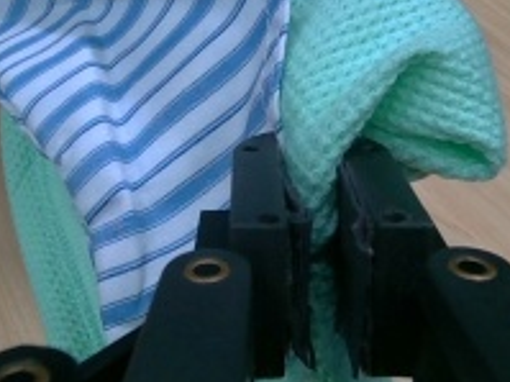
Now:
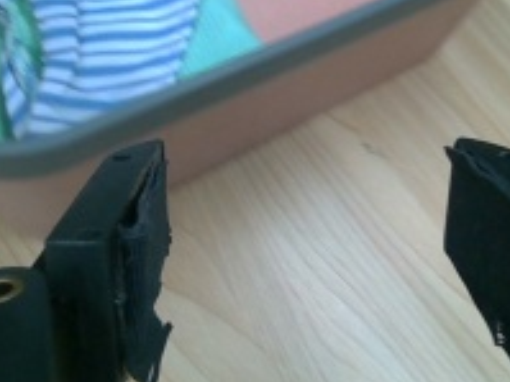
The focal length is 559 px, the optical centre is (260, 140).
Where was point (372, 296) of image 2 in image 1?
hidden
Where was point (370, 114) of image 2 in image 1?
hidden
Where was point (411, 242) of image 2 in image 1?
hidden
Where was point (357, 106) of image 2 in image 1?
hidden
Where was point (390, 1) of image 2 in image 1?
out of view
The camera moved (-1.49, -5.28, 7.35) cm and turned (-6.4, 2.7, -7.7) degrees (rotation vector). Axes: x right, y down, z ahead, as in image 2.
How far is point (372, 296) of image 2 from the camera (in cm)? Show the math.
Match in image 1: hidden, so can't triangulate
Depth by eye ≈ 23.3 cm
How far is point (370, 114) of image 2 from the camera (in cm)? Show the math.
Match in image 1: hidden, so can't triangulate
Depth by eye ≈ 28.0 cm
